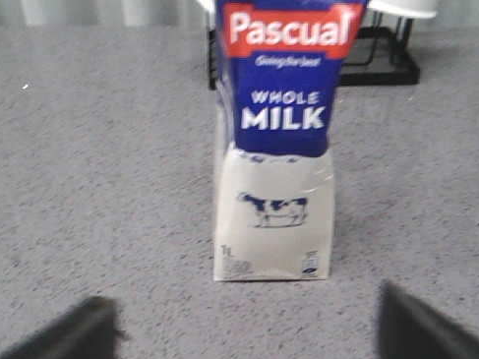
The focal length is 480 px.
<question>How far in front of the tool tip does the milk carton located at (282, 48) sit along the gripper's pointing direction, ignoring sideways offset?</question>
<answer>11.6 cm.</answer>
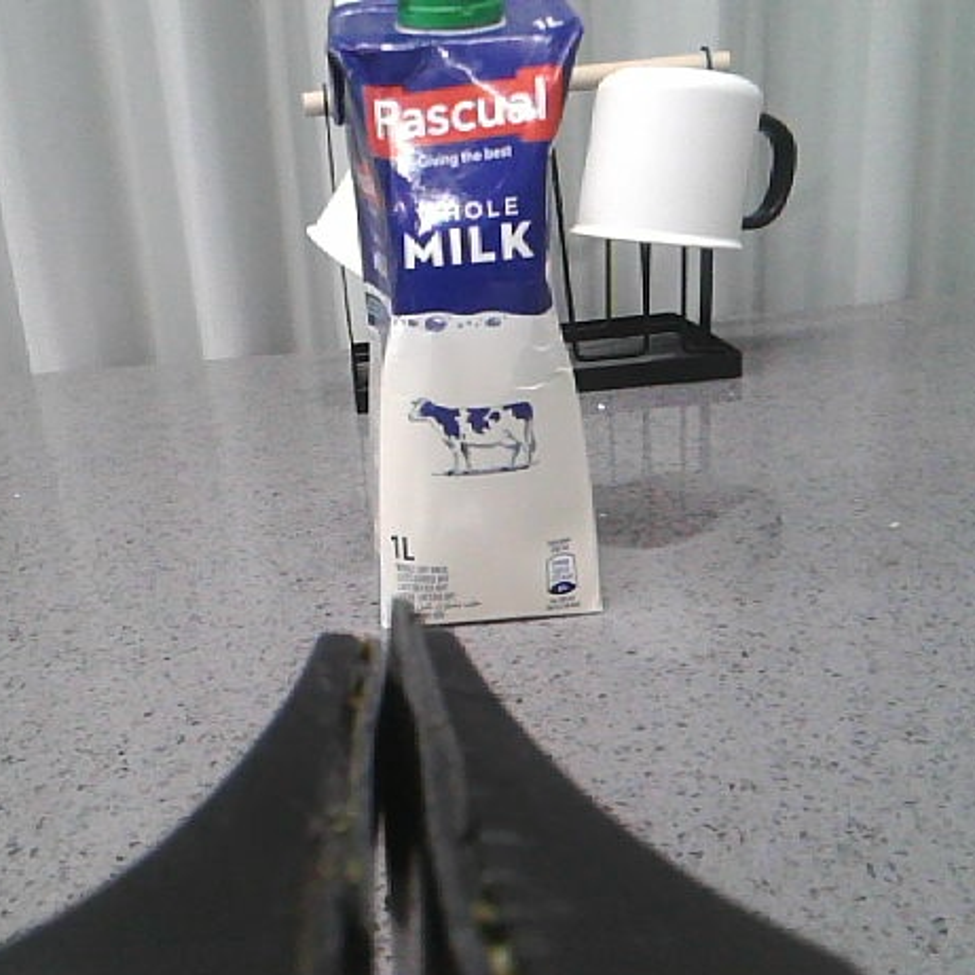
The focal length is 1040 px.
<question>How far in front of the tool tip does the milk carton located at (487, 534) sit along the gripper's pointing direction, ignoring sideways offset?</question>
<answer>21.1 cm.</answer>
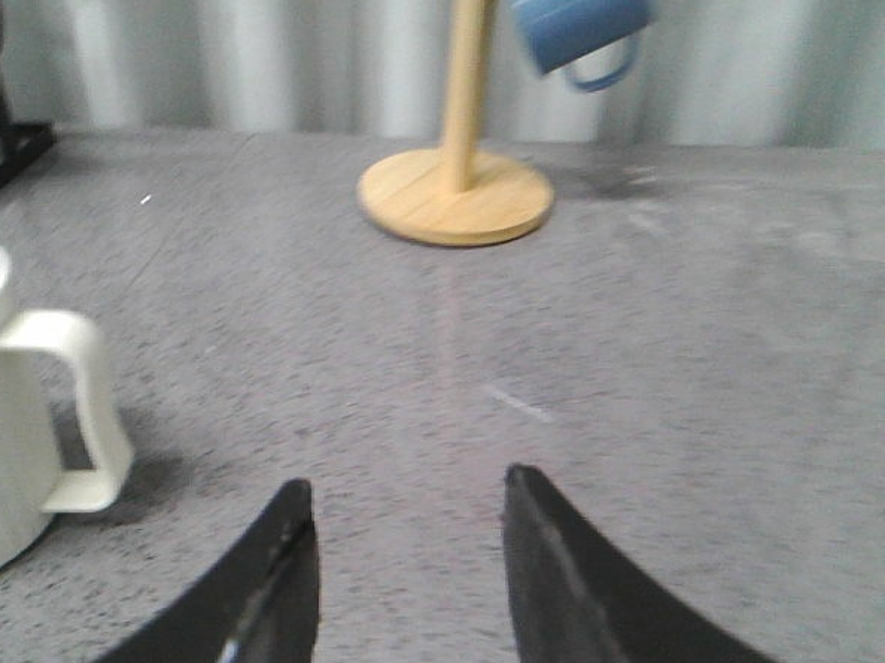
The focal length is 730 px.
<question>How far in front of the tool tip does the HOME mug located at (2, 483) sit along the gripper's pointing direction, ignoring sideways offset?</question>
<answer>10.0 cm.</answer>
